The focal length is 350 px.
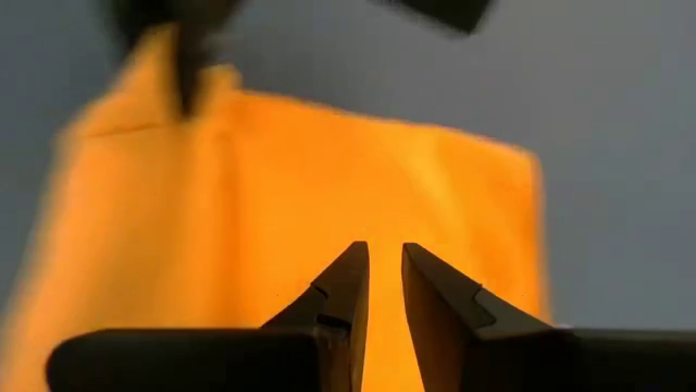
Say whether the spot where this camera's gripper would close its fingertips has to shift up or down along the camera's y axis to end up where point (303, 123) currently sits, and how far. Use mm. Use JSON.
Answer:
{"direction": "up", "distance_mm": 56}

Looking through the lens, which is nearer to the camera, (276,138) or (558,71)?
(276,138)

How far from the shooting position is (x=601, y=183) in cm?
21.3

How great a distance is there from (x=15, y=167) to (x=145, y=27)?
81 mm

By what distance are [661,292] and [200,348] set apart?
25.5 cm

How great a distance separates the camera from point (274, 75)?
0.184m

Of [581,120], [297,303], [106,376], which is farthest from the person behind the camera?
[581,120]

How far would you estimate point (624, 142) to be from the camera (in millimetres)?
229

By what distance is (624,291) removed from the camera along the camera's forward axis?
0.633ft

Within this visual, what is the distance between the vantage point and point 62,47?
0.165 m

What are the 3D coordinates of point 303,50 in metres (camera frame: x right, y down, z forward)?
(-0.025, -0.081, 0.193)

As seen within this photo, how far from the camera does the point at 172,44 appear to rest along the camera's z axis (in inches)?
5.26

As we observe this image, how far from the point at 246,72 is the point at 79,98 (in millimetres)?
76

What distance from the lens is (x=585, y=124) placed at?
0.225m

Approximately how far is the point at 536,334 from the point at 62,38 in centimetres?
22.2

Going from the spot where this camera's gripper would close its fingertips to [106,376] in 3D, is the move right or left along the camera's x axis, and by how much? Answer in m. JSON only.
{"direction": "left", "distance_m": 0.036}

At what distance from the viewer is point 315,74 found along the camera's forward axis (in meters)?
0.190

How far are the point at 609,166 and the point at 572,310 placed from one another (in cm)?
9.9

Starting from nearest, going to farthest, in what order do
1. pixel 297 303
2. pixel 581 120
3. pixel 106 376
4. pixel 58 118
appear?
pixel 106 376
pixel 297 303
pixel 58 118
pixel 581 120

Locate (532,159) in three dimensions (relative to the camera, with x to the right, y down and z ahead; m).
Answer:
(0.107, -0.023, 0.206)

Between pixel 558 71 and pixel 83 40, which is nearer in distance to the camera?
pixel 83 40

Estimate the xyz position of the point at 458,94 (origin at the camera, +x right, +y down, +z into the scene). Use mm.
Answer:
(65, -62, 209)

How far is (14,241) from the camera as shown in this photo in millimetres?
137

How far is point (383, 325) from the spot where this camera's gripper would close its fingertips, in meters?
0.059

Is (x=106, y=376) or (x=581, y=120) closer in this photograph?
(x=106, y=376)

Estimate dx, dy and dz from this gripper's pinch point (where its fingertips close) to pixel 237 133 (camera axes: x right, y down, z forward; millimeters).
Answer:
(-63, -49, 55)

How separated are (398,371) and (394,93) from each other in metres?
0.141
